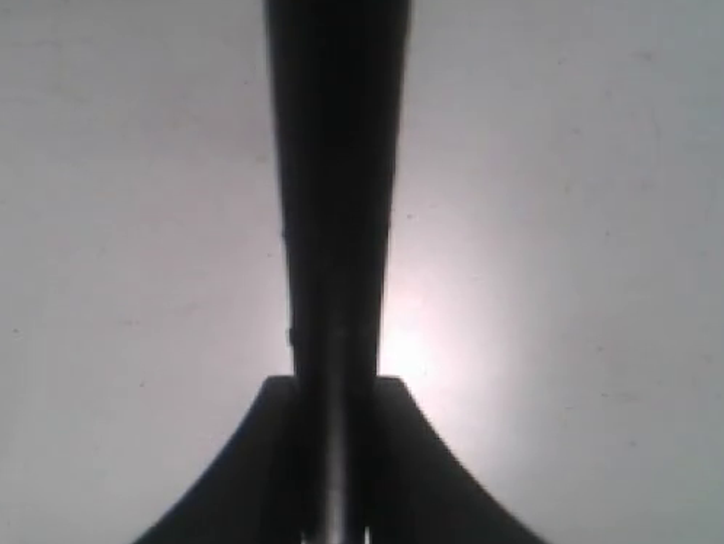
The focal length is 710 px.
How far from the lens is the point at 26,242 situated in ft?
0.55

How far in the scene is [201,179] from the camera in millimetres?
145

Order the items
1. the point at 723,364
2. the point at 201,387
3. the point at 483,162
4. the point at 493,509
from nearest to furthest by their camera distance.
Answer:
1. the point at 493,509
2. the point at 483,162
3. the point at 723,364
4. the point at 201,387

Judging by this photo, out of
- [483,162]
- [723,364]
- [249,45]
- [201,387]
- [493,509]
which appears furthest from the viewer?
[201,387]

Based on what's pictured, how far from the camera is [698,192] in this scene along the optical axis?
14.0 centimetres

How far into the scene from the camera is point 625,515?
1.003 feet

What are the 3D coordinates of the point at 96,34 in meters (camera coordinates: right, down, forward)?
(-0.044, -0.039, 0.116)

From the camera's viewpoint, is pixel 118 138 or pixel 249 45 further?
pixel 118 138

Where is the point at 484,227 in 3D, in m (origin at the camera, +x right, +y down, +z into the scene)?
(0.026, -0.009, 0.153)

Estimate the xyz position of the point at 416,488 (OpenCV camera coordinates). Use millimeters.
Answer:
(6, 25, 84)

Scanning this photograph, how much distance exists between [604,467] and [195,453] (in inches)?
6.04

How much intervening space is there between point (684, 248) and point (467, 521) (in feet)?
0.33

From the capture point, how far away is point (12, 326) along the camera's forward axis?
0.21m

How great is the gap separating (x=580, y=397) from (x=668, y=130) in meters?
0.11

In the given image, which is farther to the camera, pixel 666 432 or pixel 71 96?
pixel 666 432

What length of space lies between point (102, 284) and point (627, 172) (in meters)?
0.13

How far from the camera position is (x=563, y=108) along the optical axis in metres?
0.12

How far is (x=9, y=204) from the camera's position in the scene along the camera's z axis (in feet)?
0.51

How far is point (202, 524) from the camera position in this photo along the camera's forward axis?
0.250ft

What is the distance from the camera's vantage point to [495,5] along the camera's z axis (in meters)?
0.11

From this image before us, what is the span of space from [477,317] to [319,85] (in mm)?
109

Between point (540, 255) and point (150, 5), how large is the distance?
96 millimetres

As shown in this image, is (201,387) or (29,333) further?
(201,387)
